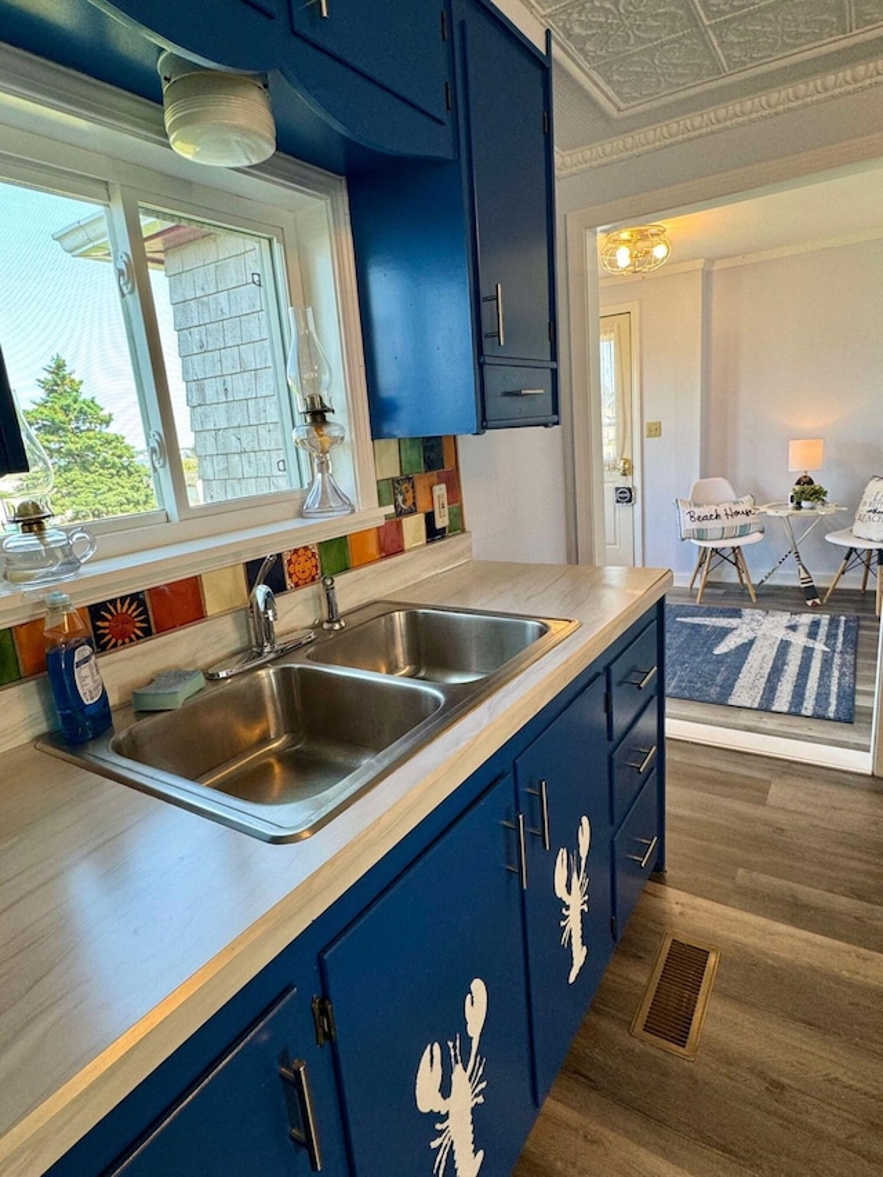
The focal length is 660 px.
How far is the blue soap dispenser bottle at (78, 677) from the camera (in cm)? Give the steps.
Opposite edges: (57, 591), (90, 741)
Actual size ≈ 23.1 cm
Size in the image = √((90 − 57)² + (741 − 591)²) = 154 px
Distance = focal length × actual size ÷ size in the image = 660 × 23.1 ÷ 154 = 99.0 cm
